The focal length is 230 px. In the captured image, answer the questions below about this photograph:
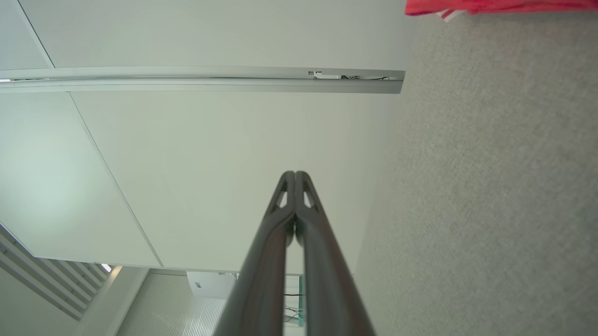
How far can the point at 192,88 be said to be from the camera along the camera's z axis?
2.185ft

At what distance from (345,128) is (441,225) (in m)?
0.529

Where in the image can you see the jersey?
(495,6)

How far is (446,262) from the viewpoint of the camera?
8.30 inches

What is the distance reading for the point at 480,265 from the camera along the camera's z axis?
17.0cm

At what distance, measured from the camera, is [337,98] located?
0.668m

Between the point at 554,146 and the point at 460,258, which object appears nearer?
the point at 554,146

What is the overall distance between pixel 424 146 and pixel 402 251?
0.484 feet

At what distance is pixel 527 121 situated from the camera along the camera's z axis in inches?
5.34

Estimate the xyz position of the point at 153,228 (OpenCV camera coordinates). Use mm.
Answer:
(-657, 286, 1028)

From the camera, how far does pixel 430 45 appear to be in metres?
0.259

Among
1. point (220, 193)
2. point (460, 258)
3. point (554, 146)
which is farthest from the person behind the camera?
point (220, 193)

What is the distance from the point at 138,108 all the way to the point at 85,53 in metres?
0.190

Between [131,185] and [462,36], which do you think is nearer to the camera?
[462,36]

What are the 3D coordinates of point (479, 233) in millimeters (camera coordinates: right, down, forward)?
(139, 52, 172)

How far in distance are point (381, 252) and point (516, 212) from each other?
11.14 inches

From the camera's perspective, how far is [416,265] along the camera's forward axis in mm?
268

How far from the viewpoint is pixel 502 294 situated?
0.492 feet
